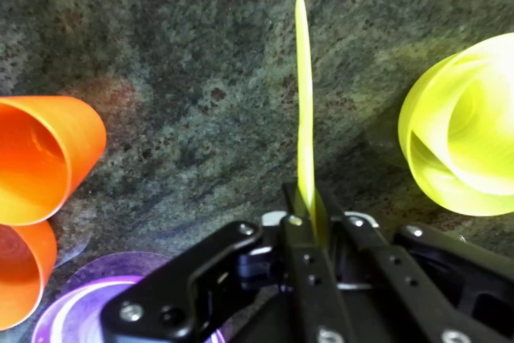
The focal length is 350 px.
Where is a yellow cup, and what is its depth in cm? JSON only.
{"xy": [472, 109], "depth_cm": 26.4}
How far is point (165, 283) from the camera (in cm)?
9.4
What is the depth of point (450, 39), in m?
0.253
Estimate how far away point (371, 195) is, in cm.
29.5
